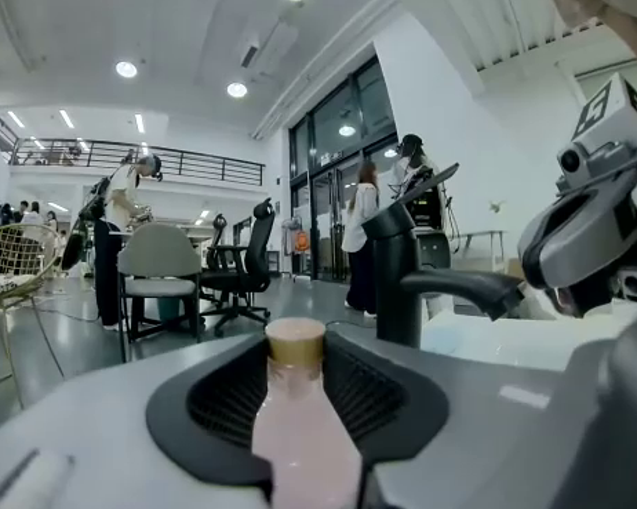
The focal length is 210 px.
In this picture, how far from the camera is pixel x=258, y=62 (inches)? ~142.4 inches.
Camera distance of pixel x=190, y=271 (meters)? ~1.060 meters.
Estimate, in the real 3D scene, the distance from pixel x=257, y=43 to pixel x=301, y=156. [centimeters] ~298.3 centimeters.
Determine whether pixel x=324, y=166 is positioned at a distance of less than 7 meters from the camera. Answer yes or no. Yes.
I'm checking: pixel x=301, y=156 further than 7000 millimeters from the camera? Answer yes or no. No.
